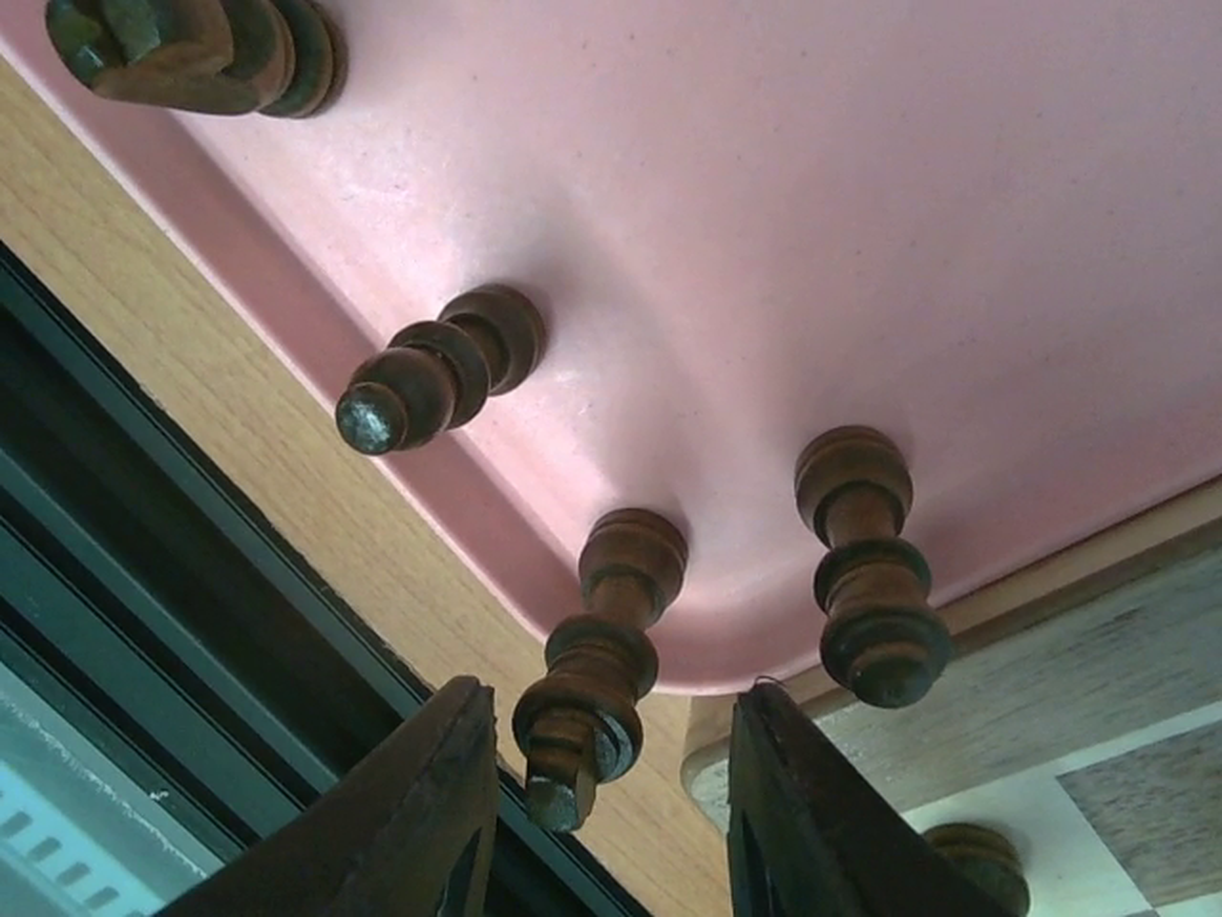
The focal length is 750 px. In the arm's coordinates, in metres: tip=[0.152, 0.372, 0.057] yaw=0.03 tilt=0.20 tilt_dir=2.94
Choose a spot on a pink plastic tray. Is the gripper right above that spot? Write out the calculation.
Pink plastic tray: pixel (927, 224)
Going straight down, the gripper lands at: (620, 722)
Offset right in the picture ≈ 0.035 m
Offset up in the picture ≈ 0.058 m
Picture right, in the arm's axes = (cos(yaw), sin(yaw)) = (cos(0.03), sin(0.03)) = (1.000, 0.030)
Picture up, in the arm's axes = (-sin(yaw), cos(yaw)) = (-0.030, 1.000)
Move = offset right × picture right + offset up × picture up = 0.035 × (1.000, 0.030) + 0.058 × (-0.030, 1.000) = (0.033, 0.059) m
Goal = tip + move = (0.152, 0.372) + (0.033, 0.059) = (0.185, 0.431) m
Distance to move = √(0.033² + 0.059²) = 0.068 m
Lined up (within 0.02 m)? 0.068 ≥ 0.02, so no
